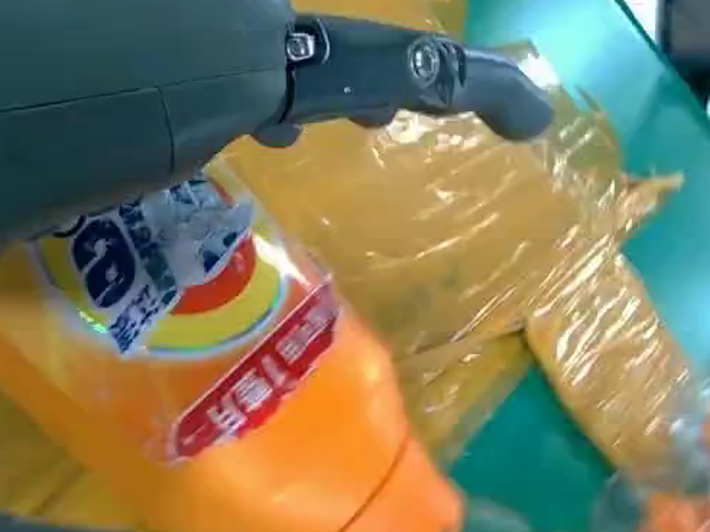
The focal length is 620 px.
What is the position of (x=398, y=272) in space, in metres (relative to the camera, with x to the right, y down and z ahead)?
(0.020, 0.003, 0.279)

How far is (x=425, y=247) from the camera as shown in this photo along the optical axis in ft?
0.977

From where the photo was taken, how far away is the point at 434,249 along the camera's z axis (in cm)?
30.0

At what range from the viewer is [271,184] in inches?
10.17

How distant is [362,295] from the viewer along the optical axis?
0.260 meters

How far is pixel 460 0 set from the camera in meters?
0.428

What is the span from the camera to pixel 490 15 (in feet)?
1.462

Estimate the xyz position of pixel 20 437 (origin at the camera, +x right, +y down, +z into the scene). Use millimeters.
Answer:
(-91, 47, 168)

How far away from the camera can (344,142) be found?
298 millimetres

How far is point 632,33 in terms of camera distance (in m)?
0.598

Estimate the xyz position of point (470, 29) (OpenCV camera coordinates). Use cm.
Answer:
(7.8, -15.8, 41.9)

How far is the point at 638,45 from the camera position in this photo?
59.2 centimetres
